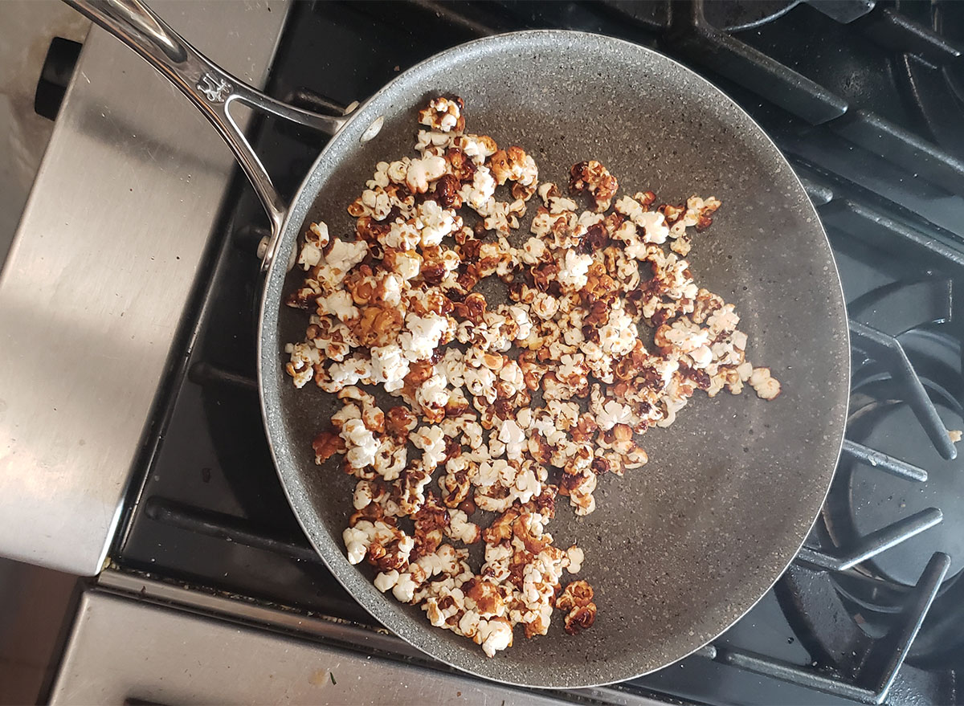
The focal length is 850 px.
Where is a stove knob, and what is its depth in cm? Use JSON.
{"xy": [55, 76], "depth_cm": 44.3}
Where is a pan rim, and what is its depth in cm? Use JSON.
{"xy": [271, 352], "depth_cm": 45.8}
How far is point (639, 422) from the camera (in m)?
0.544
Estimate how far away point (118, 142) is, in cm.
43.1
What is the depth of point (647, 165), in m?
0.558
